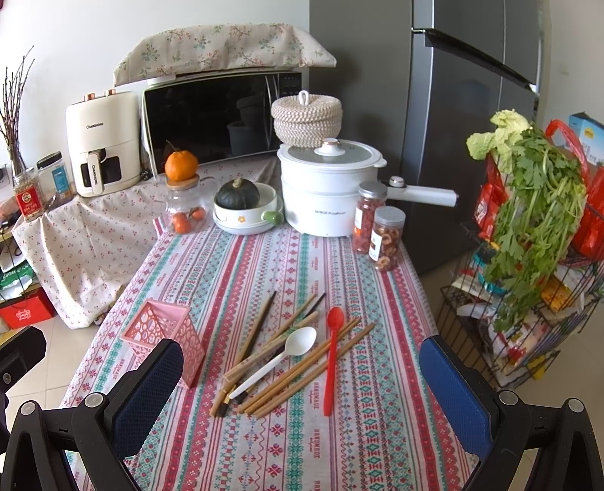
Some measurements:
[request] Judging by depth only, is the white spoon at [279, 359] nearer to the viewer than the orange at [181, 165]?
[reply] Yes
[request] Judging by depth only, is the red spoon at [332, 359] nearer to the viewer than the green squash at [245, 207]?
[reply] Yes
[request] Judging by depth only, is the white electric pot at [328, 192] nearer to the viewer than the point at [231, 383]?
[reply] No
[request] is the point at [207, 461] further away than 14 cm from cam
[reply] Yes
